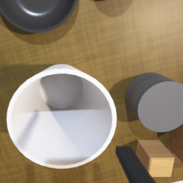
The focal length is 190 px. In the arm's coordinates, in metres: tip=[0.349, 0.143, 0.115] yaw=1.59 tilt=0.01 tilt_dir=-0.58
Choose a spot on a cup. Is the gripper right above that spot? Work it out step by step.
Cup: at (61, 118)
Spot straight below the gripper: (59, 87)
Error right in the picture ≈ 0.002 m
Error up in the picture ≈ -0.029 m
Picture right, in the arm's axes = (cos(yaw), sin(yaw)) = (cos(1.59), sin(1.59)) = (-0.019, 1.000)
Picture up, in the arm's axes = (-sin(yaw), cos(yaw)) = (-1.000, -0.019)
Move = error right × picture right + error up × picture up = 0.002 × (-0.019, 1.000) + (-0.029) × (-1.000, -0.019) = (0.029, 0.003) m
Target = tip + move = (0.349, 0.143) + (0.029, 0.003) = (0.378, 0.146) m
Distance to move = √(0.029² + 0.003²) = 0.029 m
Lined up (within 0.02 m)? 0.029 ≥ 0.02, so no
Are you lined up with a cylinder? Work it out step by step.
Cylinder: at (159, 101)
Spot straight below the gripper: (59, 87)
Error right in the picture ≈ 0.099 m
Error up in the picture ≈ -0.003 m
Picture right, in the arm's axes = (cos(yaw), sin(yaw)) = (cos(1.59), sin(1.59)) = (-0.019, 1.000)
Picture up, in the arm's axes = (-sin(yaw), cos(yaw)) = (-1.000, -0.019)
Move = error right × picture right + error up × picture up = 0.099 × (-0.019, 1.000) + (-0.003) × (-1.000, -0.019) = (0.001, 0.099) m
Target = tip + move = (0.349, 0.143) + (0.001, 0.099) = (0.350, 0.242) m
Distance to move = √(0.001² + 0.099²) = 0.099 m
Lined up (within 0.02 m)? 0.099 ≥ 0.02, so no
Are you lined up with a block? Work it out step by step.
Block: at (155, 157)
Spot straight below the gripper: (59, 87)
Error right in the picture ≈ 0.107 m
Error up in the picture ≈ -0.070 m
Picture right, in the arm's axes = (cos(yaw), sin(yaw)) = (cos(1.59), sin(1.59)) = (-0.019, 1.000)
Picture up, in the arm's axes = (-sin(yaw), cos(yaw)) = (-1.000, -0.019)
Move = error right × picture right + error up × picture up = 0.107 × (-0.019, 1.000) + (-0.070) × (-1.000, -0.019) = (0.068, 0.108) m
Target = tip + move = (0.349, 0.143) + (0.068, 0.108) = (0.417, 0.251) m
Distance to move = √(0.068² + 0.108²) = 0.128 m
Lined up (within 0.02 m)? 0.128 ≥ 0.02, so no
